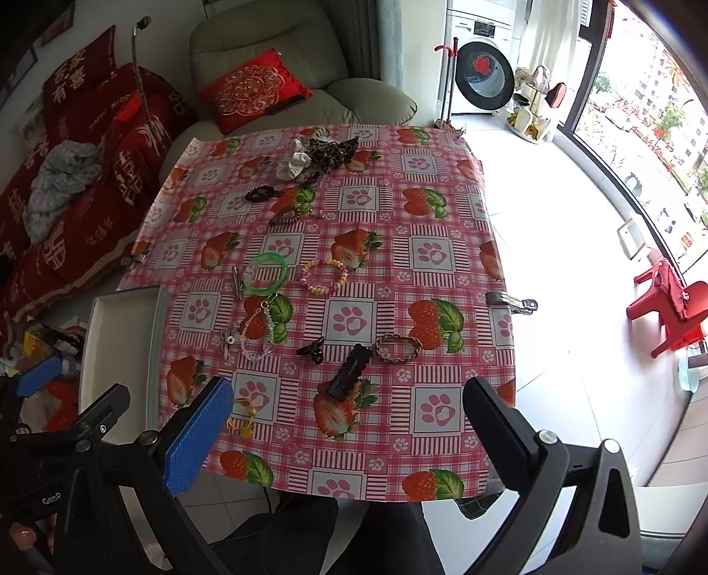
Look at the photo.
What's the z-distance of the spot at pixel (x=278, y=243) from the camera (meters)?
0.461 m
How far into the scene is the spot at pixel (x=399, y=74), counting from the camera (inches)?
35.5 in
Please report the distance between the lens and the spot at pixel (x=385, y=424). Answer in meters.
0.328 m
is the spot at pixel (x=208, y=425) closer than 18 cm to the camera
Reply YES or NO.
YES
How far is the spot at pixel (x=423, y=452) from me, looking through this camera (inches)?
12.1 in
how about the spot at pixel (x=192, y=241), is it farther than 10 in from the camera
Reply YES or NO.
YES
